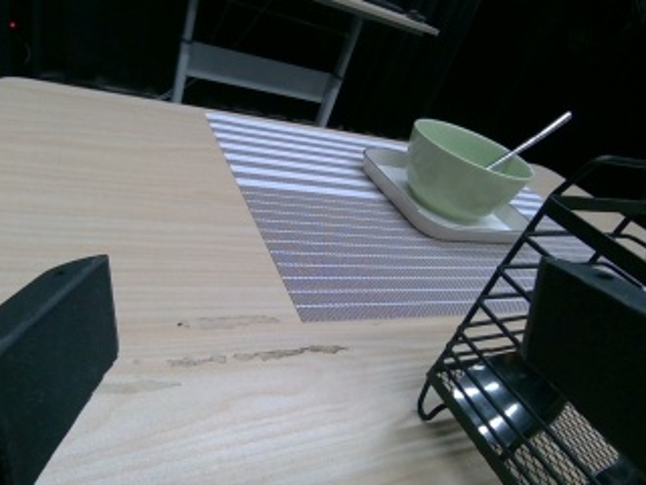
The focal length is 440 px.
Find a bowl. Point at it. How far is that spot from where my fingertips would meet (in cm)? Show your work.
Where the fingertips would meet: at (318, 271), depth ≈ 11.4 cm
Bowl: at (461, 188), depth ≈ 39.1 cm
Ahead = object depth - fingertip depth = 39.1 - 11.4 = 27.7 cm
Right of the fingertips ≈ 15.2 cm
Down from the fingertips ≈ -5.6 cm
Straight-line distance = √(ahead² + right² + down²) = √(27.7² + 15.2² + (-5.6)²) = 32.1 cm
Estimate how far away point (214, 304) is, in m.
0.248
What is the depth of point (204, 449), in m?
0.179
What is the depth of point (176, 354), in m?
0.213
